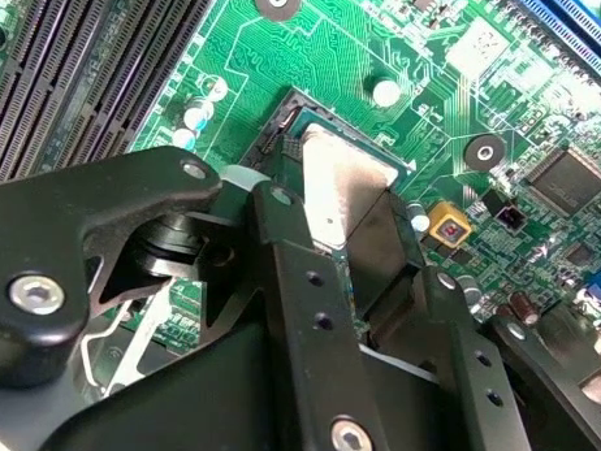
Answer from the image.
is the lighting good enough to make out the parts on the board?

yes, it's bright enough to see them, though some shiny and pale spots look washed out.

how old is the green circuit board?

can't tell from the photo

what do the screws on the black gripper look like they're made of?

they look like they're made of shiny silver metal.

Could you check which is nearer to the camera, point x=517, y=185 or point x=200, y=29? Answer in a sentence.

Point x=200, y=29 is closest.

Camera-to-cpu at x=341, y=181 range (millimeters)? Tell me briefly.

About 152mm from the camera.

